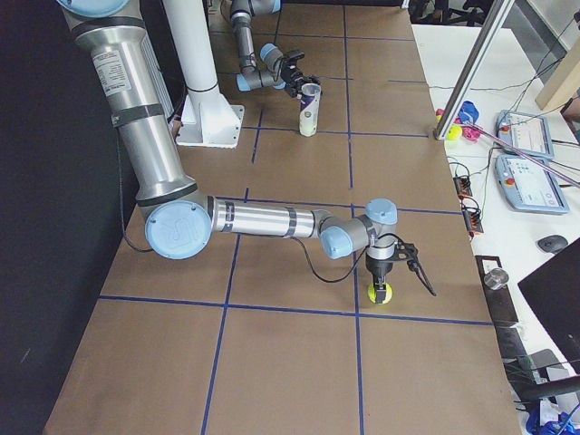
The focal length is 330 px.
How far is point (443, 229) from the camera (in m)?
1.186
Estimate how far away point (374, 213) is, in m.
0.785
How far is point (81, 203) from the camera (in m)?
1.048
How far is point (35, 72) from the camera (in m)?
0.805
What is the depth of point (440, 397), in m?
0.884
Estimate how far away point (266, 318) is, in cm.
100.2
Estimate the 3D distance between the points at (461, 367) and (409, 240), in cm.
40.9
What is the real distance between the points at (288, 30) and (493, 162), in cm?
134.5
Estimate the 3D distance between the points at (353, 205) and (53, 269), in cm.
97.4
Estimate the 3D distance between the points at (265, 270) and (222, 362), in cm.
29.9
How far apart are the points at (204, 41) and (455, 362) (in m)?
1.263
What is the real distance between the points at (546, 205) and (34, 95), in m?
1.745
